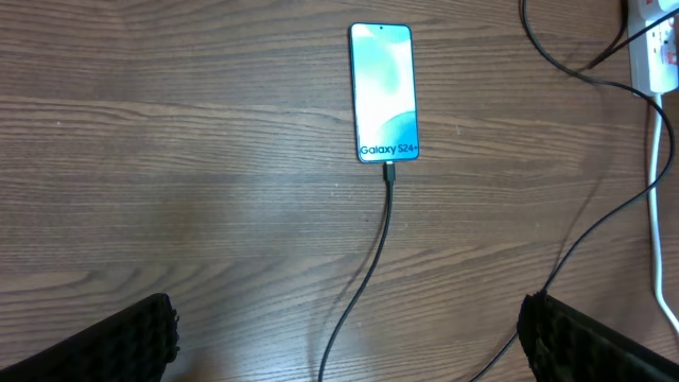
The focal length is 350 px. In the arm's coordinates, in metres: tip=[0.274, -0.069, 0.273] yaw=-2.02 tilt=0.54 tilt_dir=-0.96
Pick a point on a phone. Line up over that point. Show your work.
Phone: pixel (383, 67)
Spot straight below the gripper: (264, 224)
Offset right in the image ≈ 0.131 m
Offset up in the image ≈ 0.179 m
Image right, in the arm's axes = (cos(yaw), sin(yaw)) = (cos(-2.02), sin(-2.02)) = (-0.434, -0.901)
Image up, in the arm's axes = (-sin(yaw), cos(yaw)) = (0.901, -0.434)
Move = offset right × image right + offset up × image up = 0.131 × (-0.434, -0.901) + 0.179 × (0.901, -0.434) = (0.104, -0.196) m
Target = tip + move = (0.274, -0.069) + (0.104, -0.196) = (0.378, -0.265) m
Distance to move = √(0.104² + (-0.196)²) = 0.222 m
Already lined up (within 0.02 m)? 0.222 ≥ 0.02, so no
